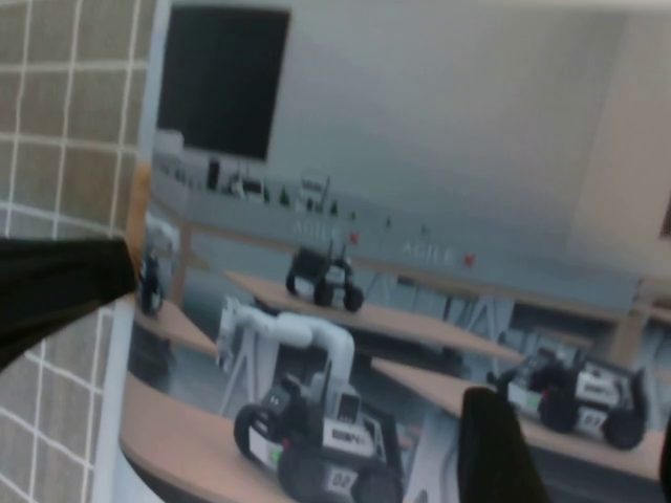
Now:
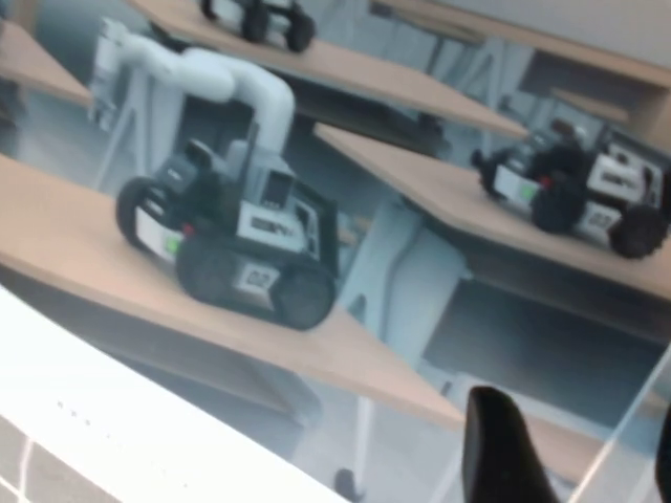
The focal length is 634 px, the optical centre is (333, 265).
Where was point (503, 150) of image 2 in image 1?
[509, 371]
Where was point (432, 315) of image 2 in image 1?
out of view
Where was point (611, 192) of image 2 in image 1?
[595, 398]
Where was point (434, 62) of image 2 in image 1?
[447, 313]
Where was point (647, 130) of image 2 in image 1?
[607, 352]
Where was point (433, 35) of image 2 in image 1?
[444, 295]
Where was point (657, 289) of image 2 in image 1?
[648, 473]
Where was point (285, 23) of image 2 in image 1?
[343, 293]
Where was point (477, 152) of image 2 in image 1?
[490, 373]
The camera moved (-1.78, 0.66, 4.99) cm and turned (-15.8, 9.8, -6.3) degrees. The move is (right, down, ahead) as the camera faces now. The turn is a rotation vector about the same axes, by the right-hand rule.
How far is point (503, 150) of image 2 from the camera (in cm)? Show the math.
Same point in image 1: (509, 371)
Lens distortion: small
Corrected for the turn = (509, 371) rotated by (15.8, -9.8, 6.3) degrees = (392, 206)
Shift in x = 392 - 503 = -111 px
Pixels from centre = 392 - 333 = 59 px
Depth = (focal length * move right - pixels from centre * move ahead) / shift = (634 * (-1.78) - 59 * 4.99) / (-111) = (-1128.52 - 294.41) / (-111) = -1422.93 / (-111) = 12.8 cm
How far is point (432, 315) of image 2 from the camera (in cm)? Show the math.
Same point in image 1: out of view, so can't triangulate
Estimated depth: about 14.1 cm
